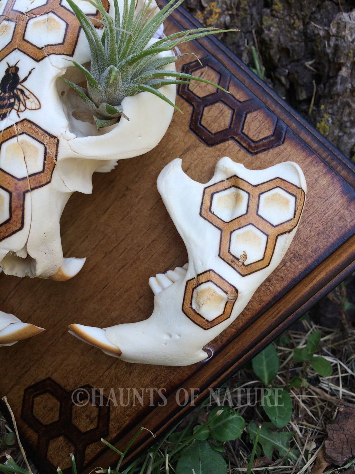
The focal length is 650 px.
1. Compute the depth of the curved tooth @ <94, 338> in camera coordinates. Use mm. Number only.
269
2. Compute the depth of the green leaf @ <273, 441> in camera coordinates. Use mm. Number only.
305
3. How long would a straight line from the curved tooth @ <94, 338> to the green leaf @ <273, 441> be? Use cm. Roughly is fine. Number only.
10
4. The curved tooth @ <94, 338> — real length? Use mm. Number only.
24
